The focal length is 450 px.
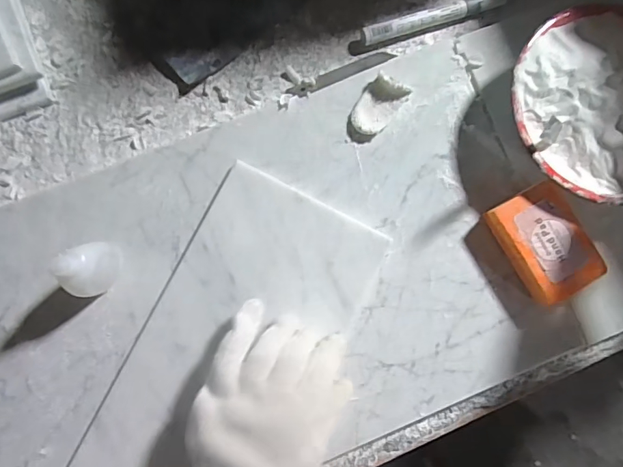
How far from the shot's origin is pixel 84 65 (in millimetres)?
421

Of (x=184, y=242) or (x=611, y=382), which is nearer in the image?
(x=184, y=242)

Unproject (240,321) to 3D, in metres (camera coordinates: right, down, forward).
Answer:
(-0.054, 0.068, 0.345)

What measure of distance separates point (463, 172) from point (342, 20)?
18.6 centimetres

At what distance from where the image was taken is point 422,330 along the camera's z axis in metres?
0.39

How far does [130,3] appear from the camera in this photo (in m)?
0.42

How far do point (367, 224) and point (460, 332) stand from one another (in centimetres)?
12.4

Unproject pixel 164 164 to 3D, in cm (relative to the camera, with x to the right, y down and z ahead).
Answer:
(-13.0, -6.0, 40.2)

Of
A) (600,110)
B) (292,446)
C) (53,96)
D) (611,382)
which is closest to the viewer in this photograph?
(292,446)

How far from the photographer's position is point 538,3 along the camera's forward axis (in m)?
0.44

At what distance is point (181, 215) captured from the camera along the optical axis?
0.40 metres

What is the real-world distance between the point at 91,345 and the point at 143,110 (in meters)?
0.21

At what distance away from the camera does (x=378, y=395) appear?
0.38 metres

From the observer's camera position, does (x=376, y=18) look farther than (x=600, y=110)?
Yes

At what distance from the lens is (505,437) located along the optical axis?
113.9 centimetres

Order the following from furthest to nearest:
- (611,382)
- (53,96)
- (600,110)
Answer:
(611,382) → (53,96) → (600,110)

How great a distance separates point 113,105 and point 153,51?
0.06 metres

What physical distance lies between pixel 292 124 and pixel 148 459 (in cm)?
30.5

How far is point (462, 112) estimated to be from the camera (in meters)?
0.41

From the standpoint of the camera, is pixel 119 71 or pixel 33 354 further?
pixel 119 71

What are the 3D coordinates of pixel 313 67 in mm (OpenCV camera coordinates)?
(2, -155, 426)

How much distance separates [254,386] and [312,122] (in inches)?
9.10

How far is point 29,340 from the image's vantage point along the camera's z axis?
383 millimetres
